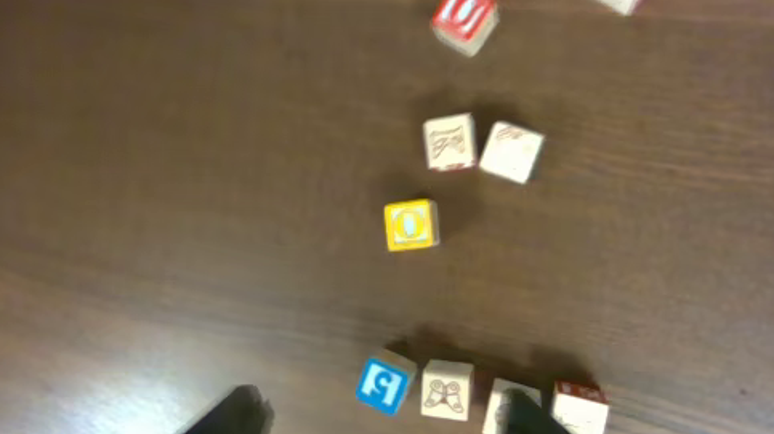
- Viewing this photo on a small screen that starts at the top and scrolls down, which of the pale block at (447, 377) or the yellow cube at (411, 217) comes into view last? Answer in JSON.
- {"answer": "the pale block"}
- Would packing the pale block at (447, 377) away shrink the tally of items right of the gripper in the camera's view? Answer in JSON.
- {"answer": "yes"}
